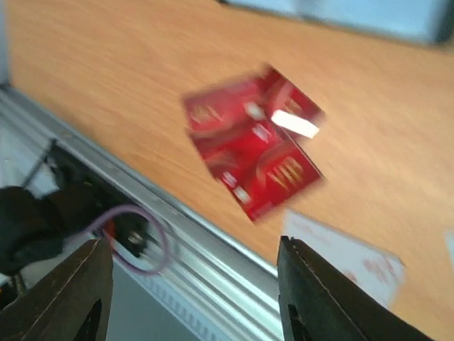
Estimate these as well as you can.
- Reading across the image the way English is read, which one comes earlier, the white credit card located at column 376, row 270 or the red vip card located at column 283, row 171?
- the red vip card
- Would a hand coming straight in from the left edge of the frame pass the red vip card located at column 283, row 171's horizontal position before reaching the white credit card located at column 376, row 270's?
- yes
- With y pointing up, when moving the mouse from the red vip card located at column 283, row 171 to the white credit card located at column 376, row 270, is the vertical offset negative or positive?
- negative
